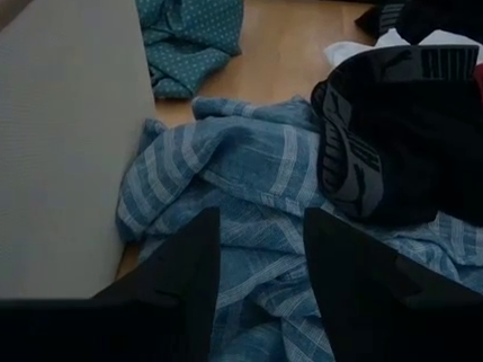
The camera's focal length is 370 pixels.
How far do the arm's fingertips sit from the blue-striped garment at (x=251, y=182)?
(1) 97mm (2) 47mm
Answer:
1
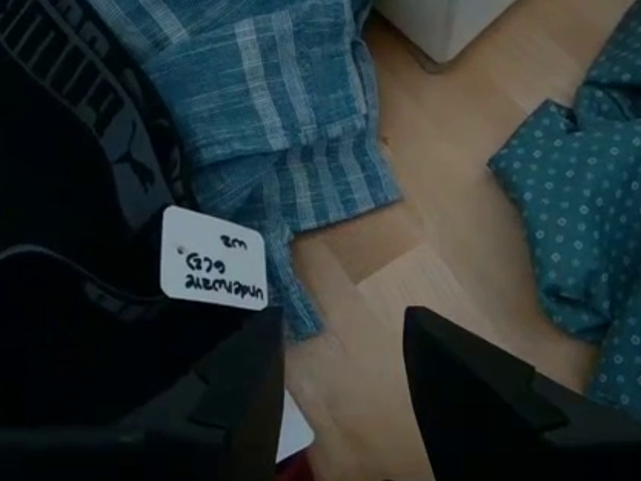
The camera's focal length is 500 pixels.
How far do the arm's fingertips sit from the white tag at (x=211, y=258)?
(1) 95mm (2) 193mm (3) 47mm (4) 23mm
Answer:
1
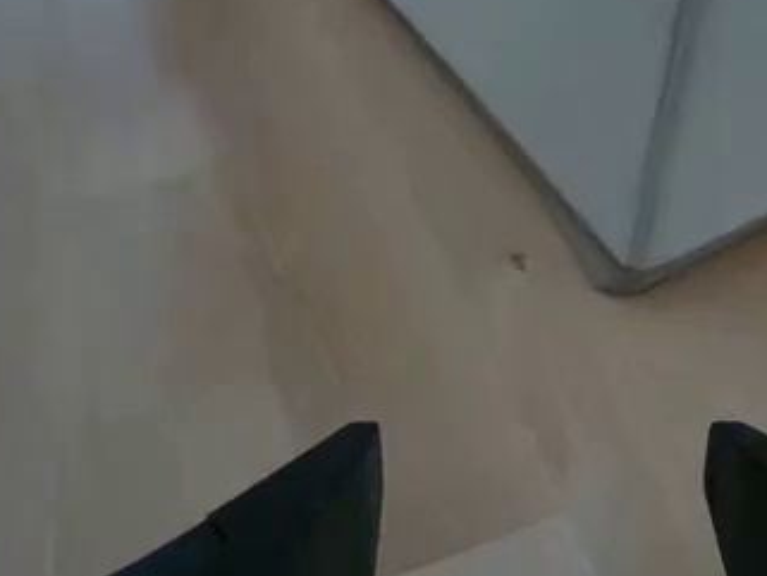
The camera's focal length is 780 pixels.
How far do the arm's fingertips sit from the box at (x=620, y=268)?
(1) 39mm (2) 132mm (3) 21mm (4) 72mm
Answer:
4
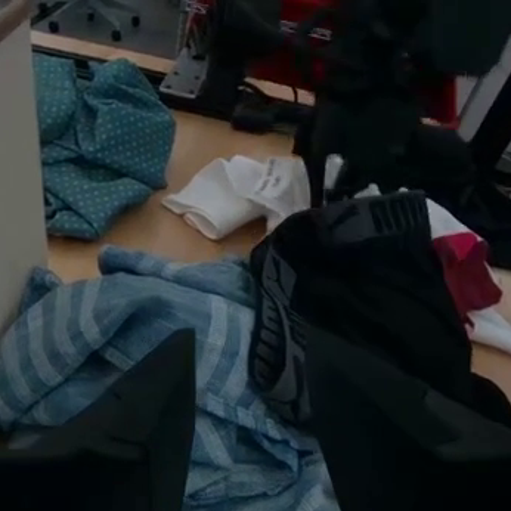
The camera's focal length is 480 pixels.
How far do the arm's fingertips sit from the peak at (x=372, y=220)?
(1) 445mm (2) 126mm (3) 237mm (4) 836mm
Answer:
3
